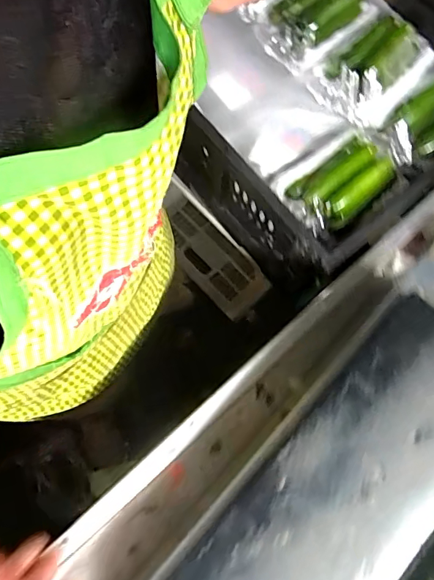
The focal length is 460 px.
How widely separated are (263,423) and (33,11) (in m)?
0.42

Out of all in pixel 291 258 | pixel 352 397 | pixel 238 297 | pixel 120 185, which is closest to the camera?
pixel 120 185

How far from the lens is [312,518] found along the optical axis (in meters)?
0.36

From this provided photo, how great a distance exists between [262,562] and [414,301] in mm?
246

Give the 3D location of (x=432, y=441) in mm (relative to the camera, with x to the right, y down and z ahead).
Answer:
(176, 123, 374)

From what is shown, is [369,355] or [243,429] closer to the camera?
[369,355]

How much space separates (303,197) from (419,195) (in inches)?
5.52

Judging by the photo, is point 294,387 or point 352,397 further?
point 294,387

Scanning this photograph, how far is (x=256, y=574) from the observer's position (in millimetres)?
351

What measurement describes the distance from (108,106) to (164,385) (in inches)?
43.73

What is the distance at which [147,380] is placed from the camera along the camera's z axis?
1.28 metres

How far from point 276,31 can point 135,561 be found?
0.68 metres

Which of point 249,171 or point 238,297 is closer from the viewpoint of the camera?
point 249,171

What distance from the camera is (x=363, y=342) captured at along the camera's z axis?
0.41 m

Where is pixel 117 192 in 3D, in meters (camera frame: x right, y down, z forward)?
(-0.050, -0.050, 0.234)

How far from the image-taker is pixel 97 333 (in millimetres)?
432

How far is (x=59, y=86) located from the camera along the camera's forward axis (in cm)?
20.2

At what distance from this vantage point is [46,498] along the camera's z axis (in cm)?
118.5

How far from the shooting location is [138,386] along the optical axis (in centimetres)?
127.0

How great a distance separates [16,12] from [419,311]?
0.36 m

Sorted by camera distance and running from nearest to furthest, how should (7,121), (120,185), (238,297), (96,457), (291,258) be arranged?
(7,121) < (120,185) < (291,258) < (96,457) < (238,297)

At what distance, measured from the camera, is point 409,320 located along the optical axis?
1.298 feet

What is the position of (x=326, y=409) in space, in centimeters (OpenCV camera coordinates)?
(9.3, 10.1, 38.8)
